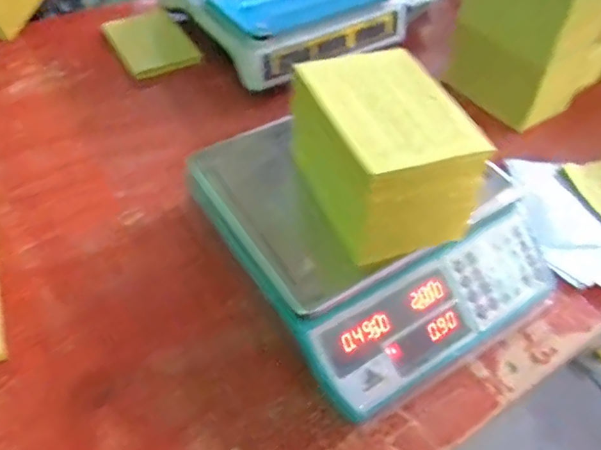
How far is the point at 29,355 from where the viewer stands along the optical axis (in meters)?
0.48

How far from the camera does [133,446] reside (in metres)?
0.44

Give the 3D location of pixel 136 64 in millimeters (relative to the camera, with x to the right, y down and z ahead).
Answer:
(-263, -259, 780)

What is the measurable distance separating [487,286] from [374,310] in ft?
0.44

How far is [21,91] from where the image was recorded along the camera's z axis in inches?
28.12

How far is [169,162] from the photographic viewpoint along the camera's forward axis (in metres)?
0.64

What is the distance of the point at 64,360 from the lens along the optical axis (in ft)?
1.57

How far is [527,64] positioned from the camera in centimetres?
80.5

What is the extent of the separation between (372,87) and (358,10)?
1.607ft

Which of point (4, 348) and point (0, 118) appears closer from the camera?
point (4, 348)

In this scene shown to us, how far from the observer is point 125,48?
78.4 centimetres

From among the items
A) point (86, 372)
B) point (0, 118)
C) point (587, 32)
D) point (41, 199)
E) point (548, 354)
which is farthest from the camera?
point (587, 32)

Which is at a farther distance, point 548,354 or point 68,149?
point 68,149

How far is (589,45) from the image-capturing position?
2.602 feet

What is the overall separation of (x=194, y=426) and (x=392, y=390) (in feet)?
0.62

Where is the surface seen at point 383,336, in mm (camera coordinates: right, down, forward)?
(78, 106, 476)

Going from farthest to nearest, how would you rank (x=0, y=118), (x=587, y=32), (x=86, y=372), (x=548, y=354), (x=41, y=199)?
1. (x=587, y=32)
2. (x=0, y=118)
3. (x=41, y=199)
4. (x=548, y=354)
5. (x=86, y=372)

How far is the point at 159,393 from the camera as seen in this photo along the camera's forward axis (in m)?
0.48

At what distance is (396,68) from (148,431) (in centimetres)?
41.5

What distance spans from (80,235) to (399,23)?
608 mm

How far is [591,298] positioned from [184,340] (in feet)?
1.53

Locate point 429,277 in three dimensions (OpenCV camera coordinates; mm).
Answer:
(128, 53, 506)

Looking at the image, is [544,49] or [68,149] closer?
[68,149]
